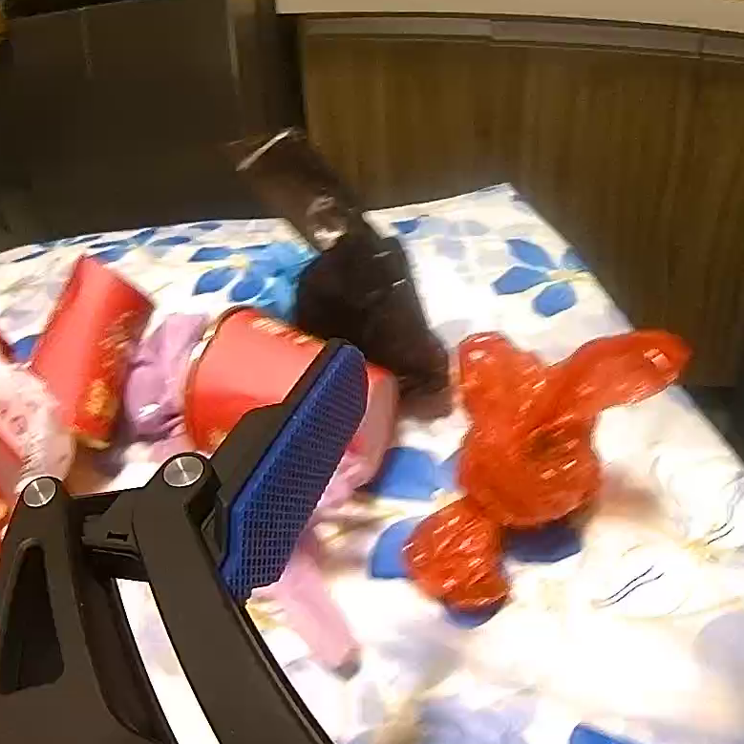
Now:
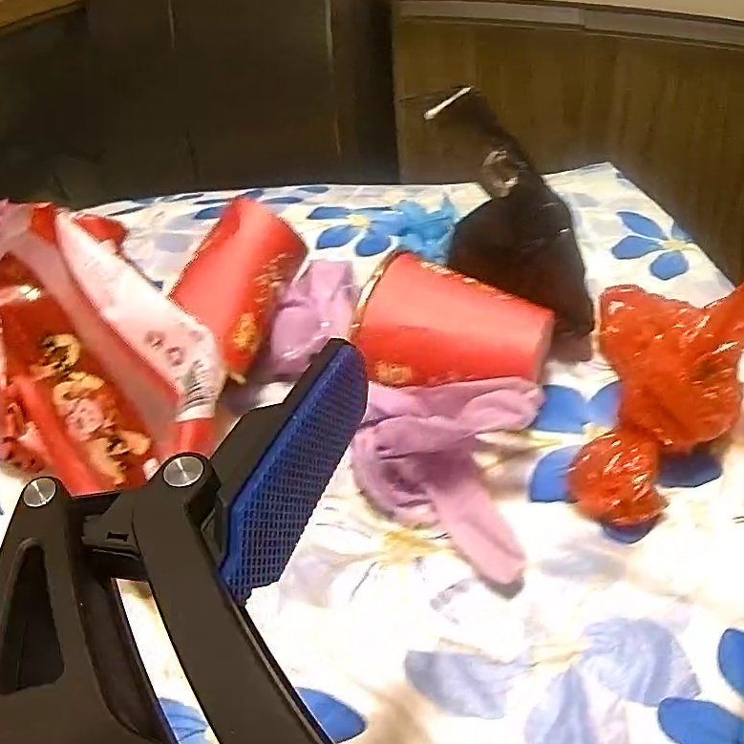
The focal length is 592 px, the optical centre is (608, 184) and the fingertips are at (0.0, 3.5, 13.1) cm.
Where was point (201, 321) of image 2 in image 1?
[49, 387]
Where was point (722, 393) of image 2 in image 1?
[563, 470]
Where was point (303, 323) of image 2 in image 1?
[152, 383]
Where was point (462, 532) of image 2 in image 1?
[297, 609]
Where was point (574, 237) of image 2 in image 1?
[412, 287]
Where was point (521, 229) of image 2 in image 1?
[353, 282]
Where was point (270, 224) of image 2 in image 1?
[110, 284]
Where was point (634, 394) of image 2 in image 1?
[470, 467]
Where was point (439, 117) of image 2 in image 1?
[255, 162]
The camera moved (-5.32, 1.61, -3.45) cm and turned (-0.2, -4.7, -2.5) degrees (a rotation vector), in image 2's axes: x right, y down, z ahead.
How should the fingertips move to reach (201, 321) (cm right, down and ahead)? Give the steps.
Same point in image 1: (49, 387)
Lens distortion: too large to triangulate
Depth by eye ~ 22.0 cm
Right of the camera ~ -18.7 cm
Down from the camera ~ 6.3 cm
From the fingertips = (right, down, depth) - fingertips = (-18.7, 6.3, 22.0) - (0.0, 3.5, 13.1) = (-18.7, 2.8, 8.9) cm
Would the fingertips close on that exact spot? no
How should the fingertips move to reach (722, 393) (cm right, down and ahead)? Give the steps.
Same point in image 1: (563, 470)
Lens distortion: too large to triangulate
Depth by eye ~ 23.6 cm
Right of the camera ~ 4.8 cm
Down from the camera ~ 8.9 cm
From the fingertips = (right, down, depth) - fingertips = (4.8, 8.9, 23.6) - (0.0, 3.5, 13.1) = (4.8, 5.4, 10.5) cm
Would the fingertips close on that exact spot? no
